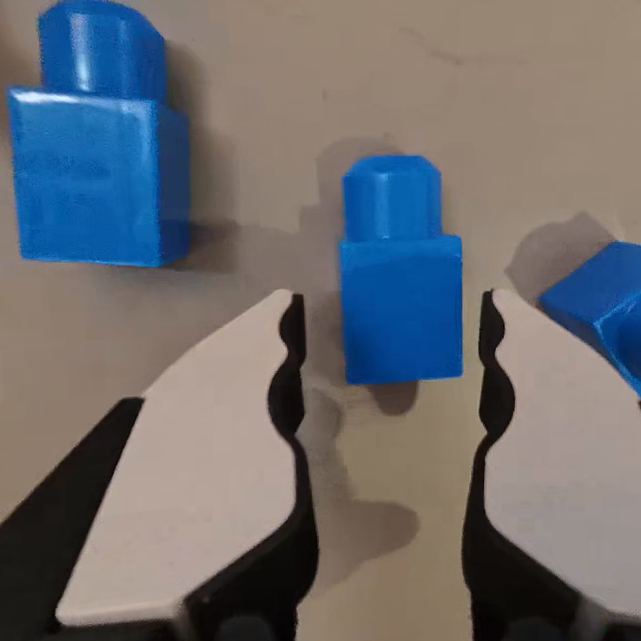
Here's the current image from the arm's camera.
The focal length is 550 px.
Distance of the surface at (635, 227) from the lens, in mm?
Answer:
Approximately 164 millimetres
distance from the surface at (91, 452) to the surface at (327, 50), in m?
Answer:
Approximately 0.122 metres
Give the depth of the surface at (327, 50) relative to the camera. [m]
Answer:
Approximately 0.156 metres
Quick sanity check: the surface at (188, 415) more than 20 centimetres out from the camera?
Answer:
No
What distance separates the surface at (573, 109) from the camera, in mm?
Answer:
Approximately 157 millimetres
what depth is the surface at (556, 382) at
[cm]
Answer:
Approximately 9.1 centimetres
